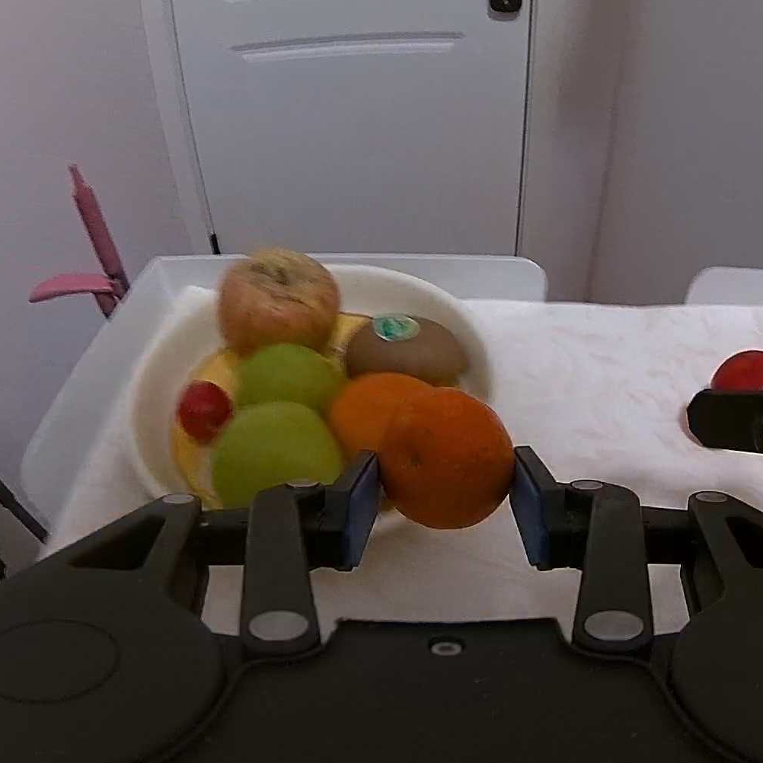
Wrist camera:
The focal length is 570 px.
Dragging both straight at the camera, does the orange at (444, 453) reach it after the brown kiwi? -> no
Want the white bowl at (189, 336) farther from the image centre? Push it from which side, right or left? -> right
